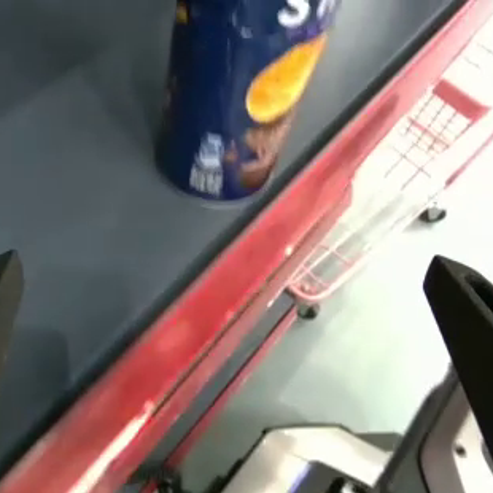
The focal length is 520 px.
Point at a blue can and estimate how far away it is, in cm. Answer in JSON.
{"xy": [247, 42], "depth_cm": 19.4}
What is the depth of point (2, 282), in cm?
11.1
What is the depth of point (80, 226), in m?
0.263
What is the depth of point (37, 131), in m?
0.286
